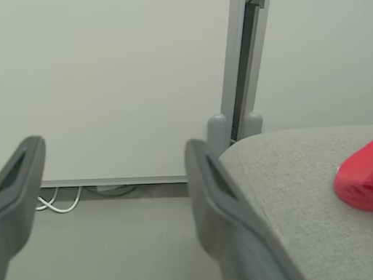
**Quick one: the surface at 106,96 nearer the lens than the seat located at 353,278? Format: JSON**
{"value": false}

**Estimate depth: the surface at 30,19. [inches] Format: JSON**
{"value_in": 25.6}

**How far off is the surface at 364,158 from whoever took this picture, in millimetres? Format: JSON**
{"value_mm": 396}

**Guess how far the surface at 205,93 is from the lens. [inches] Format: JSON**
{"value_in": 31.1}

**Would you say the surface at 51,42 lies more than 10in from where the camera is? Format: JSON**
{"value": true}

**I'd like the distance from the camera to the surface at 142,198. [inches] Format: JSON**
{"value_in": 36.1}

